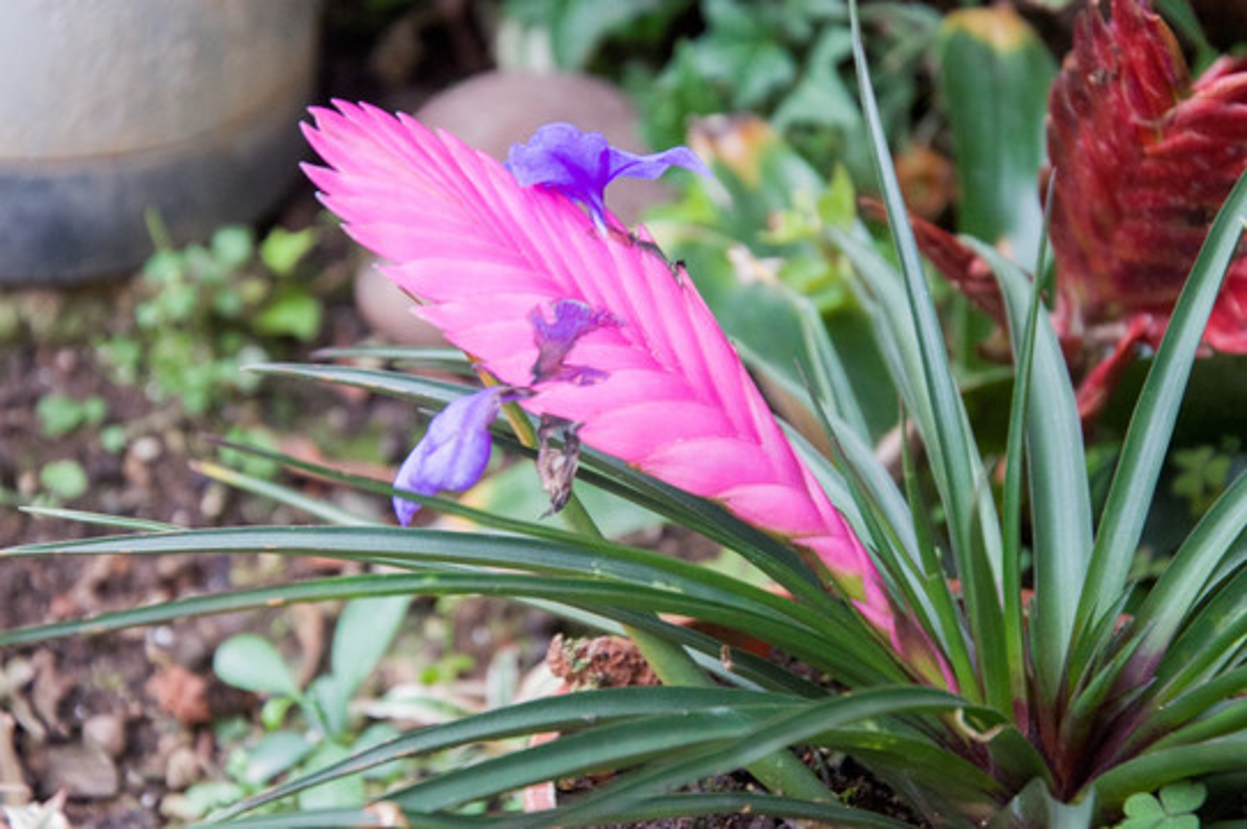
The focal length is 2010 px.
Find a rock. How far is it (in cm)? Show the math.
Position in the image: (495, 134)
Edges: (360, 307), (597, 79)
Apparent size = √((597 - 360)² + (307 - 79)²) = 329 px
Actual size ≈ 11.9 cm
Depth = focal length × actual size / apparent size = 2010 × 11.9 / 329 = 72.7 cm
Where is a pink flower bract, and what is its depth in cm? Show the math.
Position in the image: (608, 272)
Edges: (314, 111), (893, 622)
Apparent size = √((893 - 314)² + (622 - 111)²) = 772 px
Actual size ≈ 12.6 cm
Depth = focal length × actual size / apparent size = 2010 × 12.6 / 772 = 32.8 cm
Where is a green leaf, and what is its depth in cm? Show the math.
Position in the image: (523, 724)
Edges: (219, 816), (781, 696)
Apparent size = √((781 - 219)² + (816 - 696)²) = 575 px
Actual size ≈ 9.4 cm
Depth = focal length × actual size / apparent size = 2010 × 9.4 / 575 = 32.9 cm
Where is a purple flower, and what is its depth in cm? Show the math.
Position in the image: (587, 164)
Edges: (507, 160), (709, 171)
Apparent size = √((709 - 507)² + (171 - 160)²) = 202 px
Actual size ≈ 3.4 cm
Depth = focal length × actual size / apparent size = 2010 × 3.4 / 202 = 33.8 cm
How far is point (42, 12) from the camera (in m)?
0.645
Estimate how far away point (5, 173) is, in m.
0.690
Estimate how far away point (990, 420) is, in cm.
49.9
